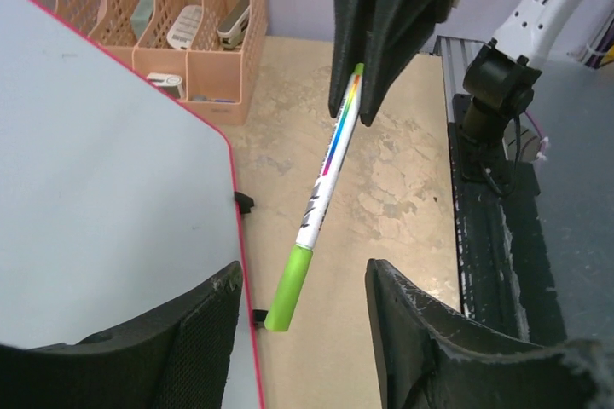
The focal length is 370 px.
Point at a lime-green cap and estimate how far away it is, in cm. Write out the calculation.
Position in the image: (280, 311)
Edges: (274, 330), (303, 248)
Apparent size = sqrt((303 - 274)**2 + (330 - 248)**2) = 87 px
Actual size ~ 4.1 cm
Depth = focal length * actual size / apparent size = 370 * 4.1 / 87 = 17.4 cm
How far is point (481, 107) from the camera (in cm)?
52.4
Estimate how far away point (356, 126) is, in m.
0.60
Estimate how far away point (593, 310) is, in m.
0.42
